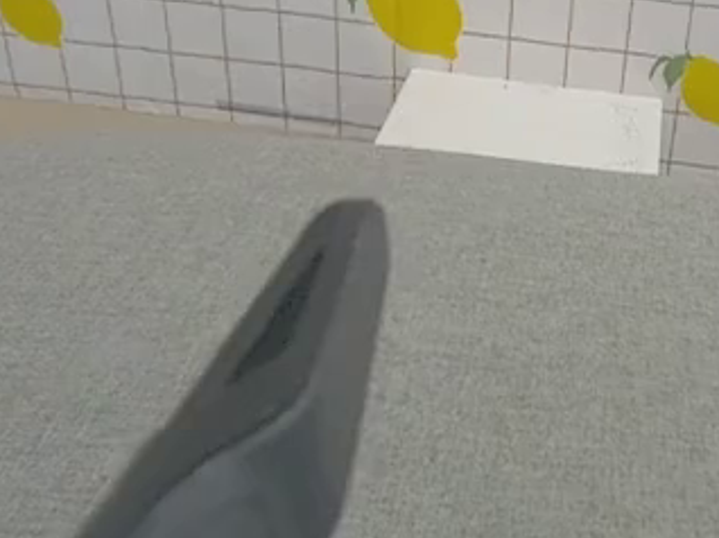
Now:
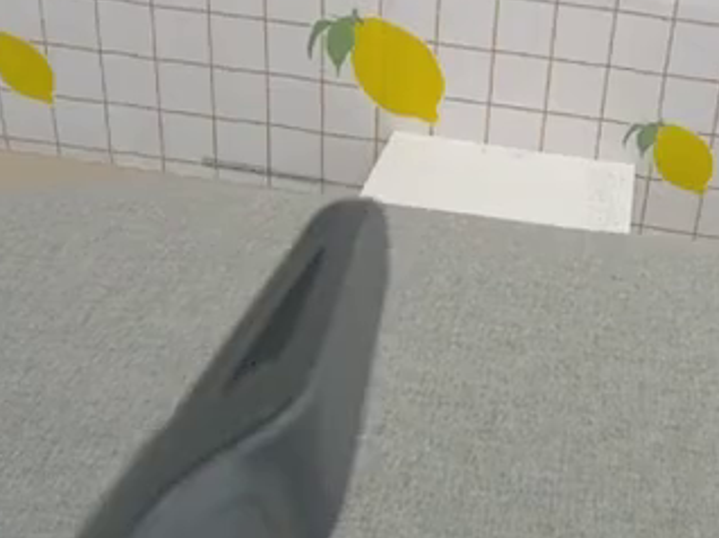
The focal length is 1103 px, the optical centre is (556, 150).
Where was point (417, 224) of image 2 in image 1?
[438, 170]
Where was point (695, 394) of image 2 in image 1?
out of view
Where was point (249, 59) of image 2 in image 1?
out of view
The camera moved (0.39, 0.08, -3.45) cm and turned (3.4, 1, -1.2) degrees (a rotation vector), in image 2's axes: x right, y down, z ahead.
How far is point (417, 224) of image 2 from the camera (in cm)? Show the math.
Match in image 1: (438, 170)
Lens distortion: small
With the camera's turn undone = (438, 170) rotated by (-3.4, -1, 1.2) degrees = (417, 233)
Shift in y = 233 - 224 = 9 px, too small to triangulate
Depth ~ 46.7 cm
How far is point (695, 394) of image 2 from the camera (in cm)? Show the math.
Match in image 1: out of view, so can't triangulate
Depth ~ 36.3 cm
